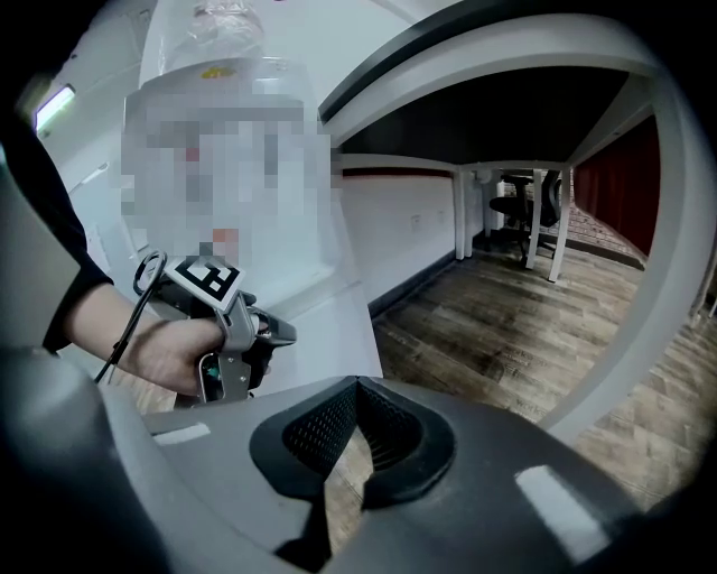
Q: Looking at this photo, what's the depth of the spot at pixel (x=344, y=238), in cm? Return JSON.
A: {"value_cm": 30.4}
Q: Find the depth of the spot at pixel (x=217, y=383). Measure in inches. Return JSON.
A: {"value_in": 4.5}
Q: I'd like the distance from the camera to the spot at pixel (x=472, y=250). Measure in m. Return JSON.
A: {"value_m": 1.257}
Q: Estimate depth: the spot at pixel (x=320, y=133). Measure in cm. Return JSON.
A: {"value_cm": 23.0}
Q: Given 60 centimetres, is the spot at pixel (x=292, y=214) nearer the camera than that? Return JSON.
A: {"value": true}
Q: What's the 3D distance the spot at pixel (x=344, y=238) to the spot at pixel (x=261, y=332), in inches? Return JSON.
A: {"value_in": 8.3}
